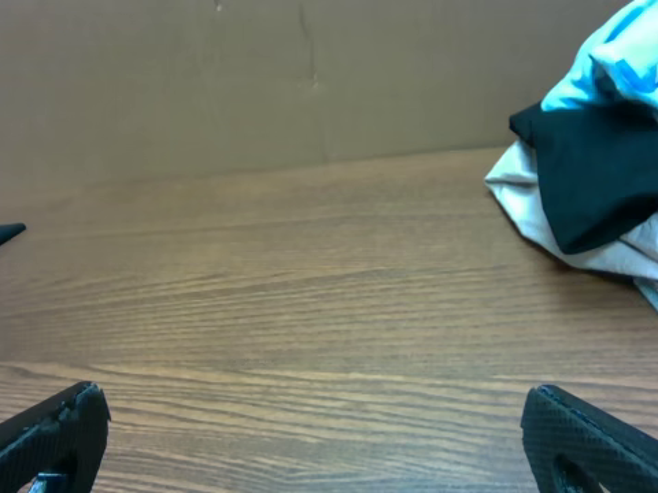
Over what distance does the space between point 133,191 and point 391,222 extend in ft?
1.369

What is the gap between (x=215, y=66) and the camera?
0.572 metres

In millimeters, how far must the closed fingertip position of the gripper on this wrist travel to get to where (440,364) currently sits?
235

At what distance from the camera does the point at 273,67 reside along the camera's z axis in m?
0.564

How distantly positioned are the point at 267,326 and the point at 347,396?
0.100m

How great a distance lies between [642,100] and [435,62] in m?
0.281

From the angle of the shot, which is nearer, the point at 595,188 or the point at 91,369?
the point at 595,188

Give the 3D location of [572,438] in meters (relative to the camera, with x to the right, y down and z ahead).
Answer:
(0.043, 0.034, 0.080)

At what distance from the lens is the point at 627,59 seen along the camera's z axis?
0.298 m

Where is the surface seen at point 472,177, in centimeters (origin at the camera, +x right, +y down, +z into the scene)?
(16.9, -8.2, 53.1)

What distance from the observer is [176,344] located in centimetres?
36.9

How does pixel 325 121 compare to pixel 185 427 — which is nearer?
pixel 185 427

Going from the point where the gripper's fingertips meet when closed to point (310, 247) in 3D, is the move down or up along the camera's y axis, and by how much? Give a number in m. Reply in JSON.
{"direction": "up", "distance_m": 0.034}

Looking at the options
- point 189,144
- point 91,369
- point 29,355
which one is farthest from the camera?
point 189,144

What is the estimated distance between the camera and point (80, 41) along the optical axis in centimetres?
57.6

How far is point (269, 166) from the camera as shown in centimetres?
65.0

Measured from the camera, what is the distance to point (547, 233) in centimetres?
37.9

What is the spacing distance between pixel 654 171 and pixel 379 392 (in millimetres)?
224

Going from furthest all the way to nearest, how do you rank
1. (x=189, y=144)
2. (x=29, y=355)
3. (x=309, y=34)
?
(x=189, y=144) → (x=309, y=34) → (x=29, y=355)

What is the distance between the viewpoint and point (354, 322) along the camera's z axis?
0.359 meters

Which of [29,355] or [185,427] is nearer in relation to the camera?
[185,427]

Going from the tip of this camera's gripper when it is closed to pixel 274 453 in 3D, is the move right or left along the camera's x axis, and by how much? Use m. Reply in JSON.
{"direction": "left", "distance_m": 0.030}

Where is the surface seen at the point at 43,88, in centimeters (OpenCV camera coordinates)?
(-41.4, -22.9, 62.4)

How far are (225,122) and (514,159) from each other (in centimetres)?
38.1

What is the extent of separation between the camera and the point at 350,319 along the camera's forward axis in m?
0.361

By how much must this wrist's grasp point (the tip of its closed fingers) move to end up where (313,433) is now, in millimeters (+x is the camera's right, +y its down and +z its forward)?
(-7, 84, 185)

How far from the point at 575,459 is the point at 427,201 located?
43.4 cm
